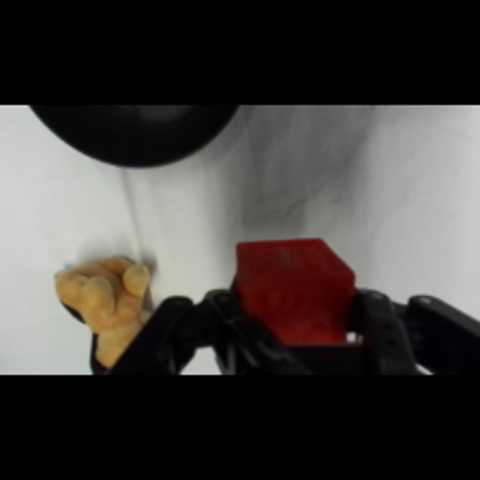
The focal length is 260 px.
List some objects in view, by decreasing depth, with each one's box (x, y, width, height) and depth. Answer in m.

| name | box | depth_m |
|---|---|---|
| tan plush toy | [56, 257, 94, 112] | 0.223 |
| black bowl | [30, 105, 210, 62] | 0.219 |

